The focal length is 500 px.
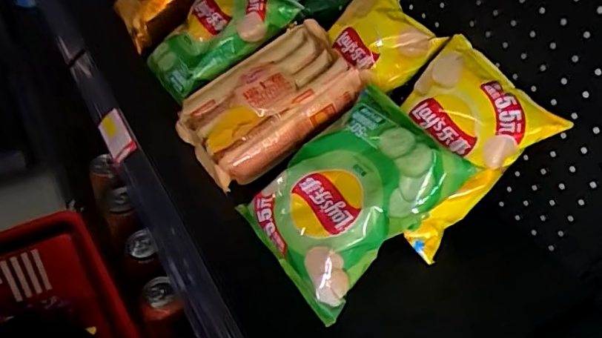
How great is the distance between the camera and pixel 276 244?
518 mm

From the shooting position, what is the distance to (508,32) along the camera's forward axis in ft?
1.73

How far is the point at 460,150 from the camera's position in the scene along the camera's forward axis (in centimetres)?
52.0

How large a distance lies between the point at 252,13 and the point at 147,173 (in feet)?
0.80

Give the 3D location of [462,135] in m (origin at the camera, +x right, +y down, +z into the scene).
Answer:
(0.166, -0.035, 0.519)

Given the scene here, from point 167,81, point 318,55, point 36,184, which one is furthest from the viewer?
point 36,184

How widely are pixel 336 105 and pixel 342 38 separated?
11.3 cm

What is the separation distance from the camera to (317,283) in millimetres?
479

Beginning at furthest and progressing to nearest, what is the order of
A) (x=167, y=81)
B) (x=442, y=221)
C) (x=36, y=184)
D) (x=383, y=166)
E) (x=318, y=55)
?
(x=36, y=184)
(x=167, y=81)
(x=318, y=55)
(x=442, y=221)
(x=383, y=166)

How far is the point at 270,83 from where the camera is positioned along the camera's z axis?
23.73 inches

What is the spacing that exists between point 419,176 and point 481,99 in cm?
11.1

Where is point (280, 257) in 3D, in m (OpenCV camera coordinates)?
(-0.021, 0.092, 0.523)

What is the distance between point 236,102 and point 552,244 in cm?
39.6

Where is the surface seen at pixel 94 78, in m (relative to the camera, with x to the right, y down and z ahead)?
(-0.346, -0.151, 0.845)

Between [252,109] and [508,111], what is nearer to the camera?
[508,111]

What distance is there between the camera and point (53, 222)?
754mm

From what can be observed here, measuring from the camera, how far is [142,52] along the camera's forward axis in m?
0.81

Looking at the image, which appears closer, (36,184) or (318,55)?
(318,55)

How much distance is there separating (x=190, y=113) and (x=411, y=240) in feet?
1.00

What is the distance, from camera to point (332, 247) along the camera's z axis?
1.559 ft

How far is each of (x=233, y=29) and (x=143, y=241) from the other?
1.178ft

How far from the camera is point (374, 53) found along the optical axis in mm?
613

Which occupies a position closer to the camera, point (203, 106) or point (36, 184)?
point (203, 106)
